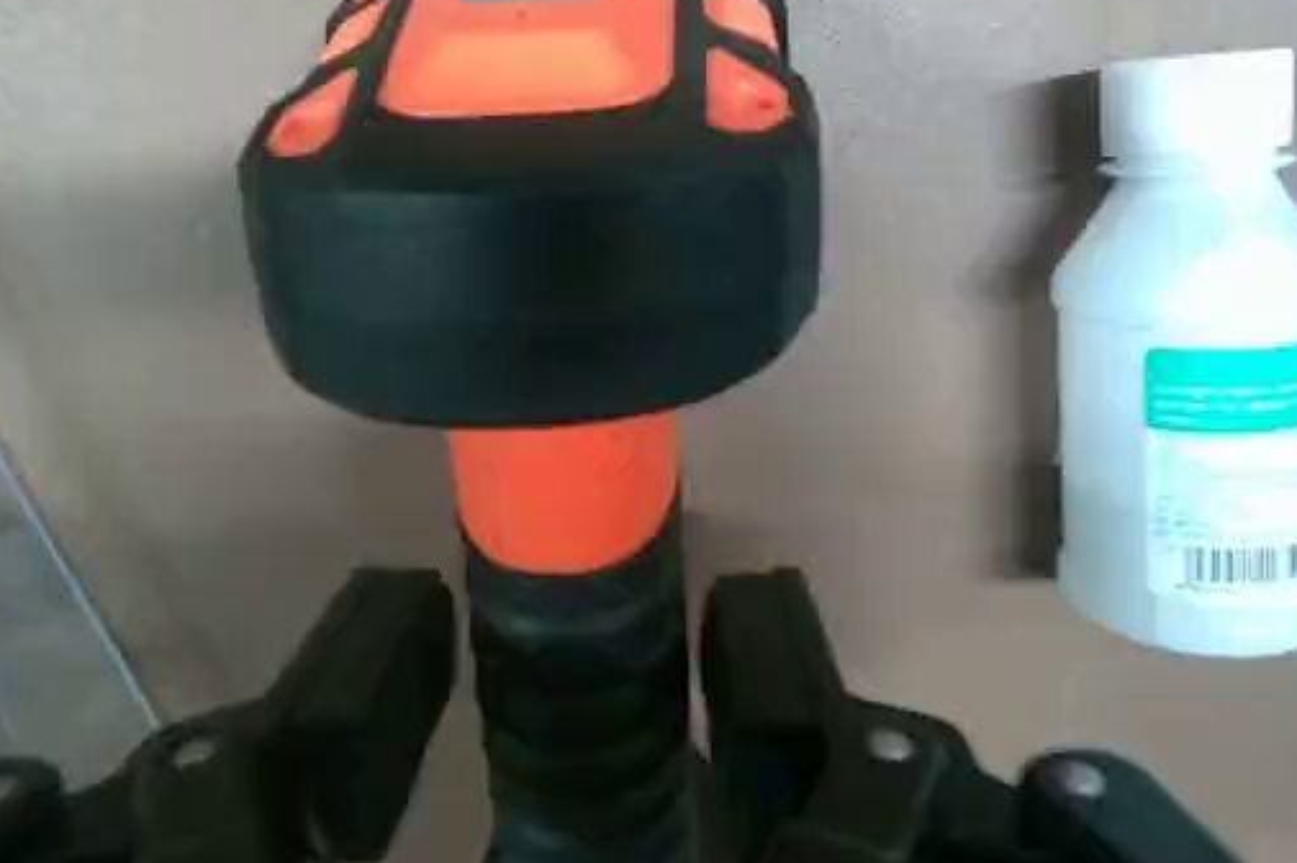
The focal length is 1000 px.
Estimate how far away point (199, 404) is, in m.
0.201
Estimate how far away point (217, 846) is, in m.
0.084
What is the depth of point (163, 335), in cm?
19.8
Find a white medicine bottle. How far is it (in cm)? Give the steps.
Position in the image: (1198, 394)
Edges: (1203, 55), (1203, 653)
Size in the image = 653 - 55 = 598 px
Physical size: about 9.9 cm
Distance from the camera = focal length * physical size / size in the image = 1000 * 9.9 / 598 = 16.6 cm
